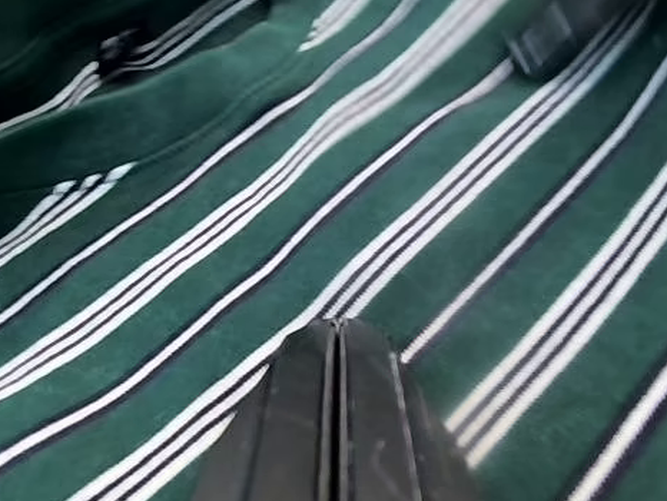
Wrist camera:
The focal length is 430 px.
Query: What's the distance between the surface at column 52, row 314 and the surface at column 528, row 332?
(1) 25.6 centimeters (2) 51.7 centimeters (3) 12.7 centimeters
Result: (3)
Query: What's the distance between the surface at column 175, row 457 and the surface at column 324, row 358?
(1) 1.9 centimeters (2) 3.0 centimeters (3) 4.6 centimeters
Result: (3)
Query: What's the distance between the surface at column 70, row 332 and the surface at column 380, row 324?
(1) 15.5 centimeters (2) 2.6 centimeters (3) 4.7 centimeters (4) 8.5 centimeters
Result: (4)
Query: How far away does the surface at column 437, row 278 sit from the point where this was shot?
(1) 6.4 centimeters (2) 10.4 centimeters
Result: (2)
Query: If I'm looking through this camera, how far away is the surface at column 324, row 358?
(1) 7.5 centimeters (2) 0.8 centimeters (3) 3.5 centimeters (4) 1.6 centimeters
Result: (1)
